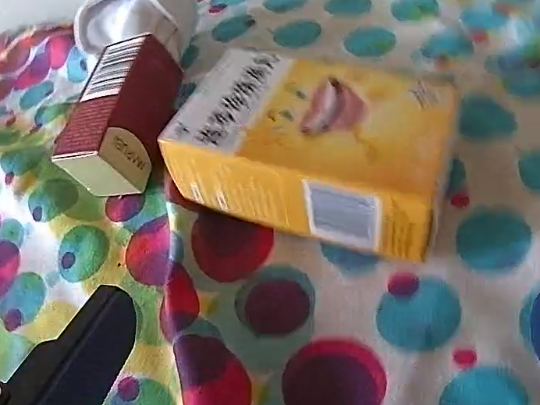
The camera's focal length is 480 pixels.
Query: If you faced the camera, which of your ears, left or right, would be nearer to the sock at <135, 12>?
Result: right
Query: Scanning this image right to left, as in Arabic, would you reach the red box at <120, 118> before or after the centre?
Result: after
